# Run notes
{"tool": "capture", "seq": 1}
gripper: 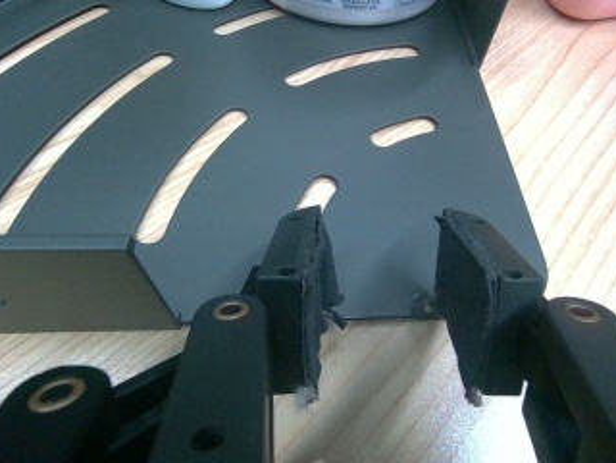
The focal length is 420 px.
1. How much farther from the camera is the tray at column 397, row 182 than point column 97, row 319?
3.8 cm
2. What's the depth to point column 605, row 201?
12.8 cm
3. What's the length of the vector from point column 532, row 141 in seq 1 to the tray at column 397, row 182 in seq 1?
5.6 cm
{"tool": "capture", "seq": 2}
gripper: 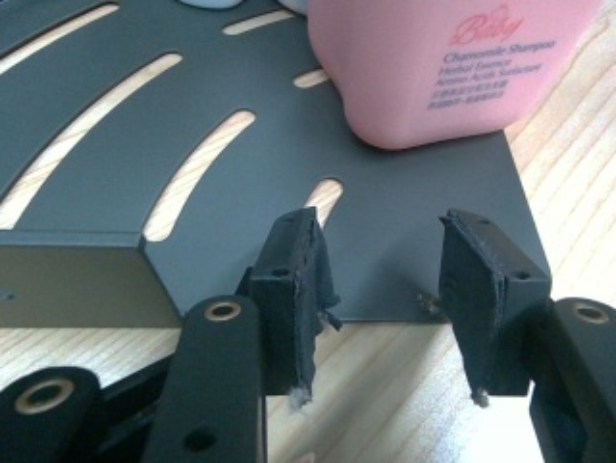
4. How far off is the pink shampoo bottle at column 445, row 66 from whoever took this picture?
10.3 cm
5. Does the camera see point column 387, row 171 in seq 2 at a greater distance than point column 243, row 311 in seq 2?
yes
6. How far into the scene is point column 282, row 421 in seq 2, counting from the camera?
9.4 cm
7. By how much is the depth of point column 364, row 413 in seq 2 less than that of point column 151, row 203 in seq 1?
2.6 cm
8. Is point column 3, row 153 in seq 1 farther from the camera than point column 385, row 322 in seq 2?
yes
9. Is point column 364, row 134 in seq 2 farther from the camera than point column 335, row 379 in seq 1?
yes
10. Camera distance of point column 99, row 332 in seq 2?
10.3 cm
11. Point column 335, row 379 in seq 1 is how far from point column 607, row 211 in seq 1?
10.3 cm
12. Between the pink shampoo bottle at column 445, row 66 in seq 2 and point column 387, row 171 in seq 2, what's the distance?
3.8 cm
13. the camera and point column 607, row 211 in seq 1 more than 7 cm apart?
yes
